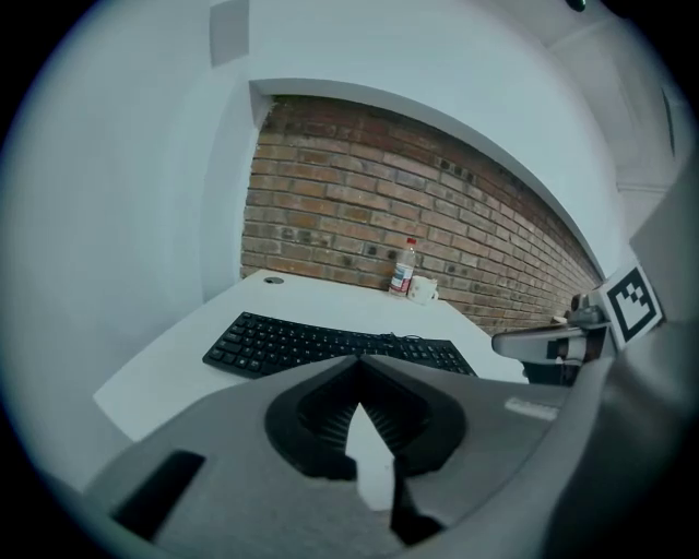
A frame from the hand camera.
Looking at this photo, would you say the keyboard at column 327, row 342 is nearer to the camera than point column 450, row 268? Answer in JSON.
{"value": true}
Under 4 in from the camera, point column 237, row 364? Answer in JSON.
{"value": false}
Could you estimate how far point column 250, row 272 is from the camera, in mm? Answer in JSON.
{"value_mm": 592}
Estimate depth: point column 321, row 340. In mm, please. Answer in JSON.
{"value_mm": 261}
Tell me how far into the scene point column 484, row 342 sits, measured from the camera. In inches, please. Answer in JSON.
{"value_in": 15.5}
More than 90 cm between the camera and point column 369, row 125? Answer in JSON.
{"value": false}
